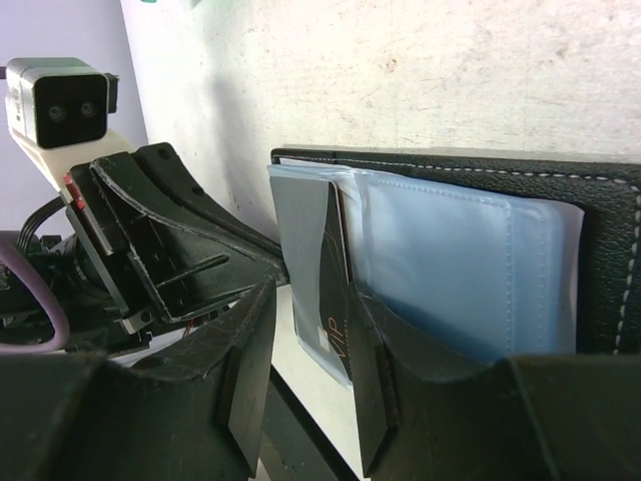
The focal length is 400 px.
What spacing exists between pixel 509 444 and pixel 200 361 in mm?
55

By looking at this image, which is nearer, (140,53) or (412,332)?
(412,332)

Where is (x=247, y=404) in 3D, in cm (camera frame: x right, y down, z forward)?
(-1.7, 3.9, 9.3)

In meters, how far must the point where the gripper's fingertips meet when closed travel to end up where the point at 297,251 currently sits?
0.033

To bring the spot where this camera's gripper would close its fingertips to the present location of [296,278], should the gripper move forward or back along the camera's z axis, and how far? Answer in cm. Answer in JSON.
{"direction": "forward", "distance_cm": 3.6}

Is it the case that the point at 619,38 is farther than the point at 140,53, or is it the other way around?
the point at 140,53

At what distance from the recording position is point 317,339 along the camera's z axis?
0.602ft

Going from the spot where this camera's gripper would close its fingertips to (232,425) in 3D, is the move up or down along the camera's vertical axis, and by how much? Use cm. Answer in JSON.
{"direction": "down", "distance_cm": 1.7}

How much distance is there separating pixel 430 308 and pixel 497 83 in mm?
62

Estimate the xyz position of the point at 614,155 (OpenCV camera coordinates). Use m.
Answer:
(0.054, -0.015, 0.071)

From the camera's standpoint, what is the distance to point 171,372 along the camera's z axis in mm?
65

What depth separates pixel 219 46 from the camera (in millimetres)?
243

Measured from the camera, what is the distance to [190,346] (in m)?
0.084

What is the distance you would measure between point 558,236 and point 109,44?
748 mm

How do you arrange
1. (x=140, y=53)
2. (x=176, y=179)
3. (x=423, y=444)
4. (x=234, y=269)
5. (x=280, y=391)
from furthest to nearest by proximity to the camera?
1. (x=140, y=53)
2. (x=280, y=391)
3. (x=176, y=179)
4. (x=234, y=269)
5. (x=423, y=444)

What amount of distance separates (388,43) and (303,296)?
0.367ft

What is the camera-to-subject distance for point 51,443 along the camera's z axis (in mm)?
30

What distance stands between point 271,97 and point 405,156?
100 millimetres

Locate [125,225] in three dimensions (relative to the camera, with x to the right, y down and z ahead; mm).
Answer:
(-105, -7, 213)

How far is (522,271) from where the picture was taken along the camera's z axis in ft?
0.279

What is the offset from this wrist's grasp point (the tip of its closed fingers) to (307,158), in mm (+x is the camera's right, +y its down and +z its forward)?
(-1, -52, 17)

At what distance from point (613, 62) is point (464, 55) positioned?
0.033 m

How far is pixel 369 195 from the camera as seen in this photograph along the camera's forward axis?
13.0 cm

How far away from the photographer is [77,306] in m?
0.268

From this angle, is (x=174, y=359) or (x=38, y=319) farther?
(x=38, y=319)

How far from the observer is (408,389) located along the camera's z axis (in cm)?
6.0

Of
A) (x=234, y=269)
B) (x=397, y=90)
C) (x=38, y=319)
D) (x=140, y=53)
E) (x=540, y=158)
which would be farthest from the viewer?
(x=140, y=53)
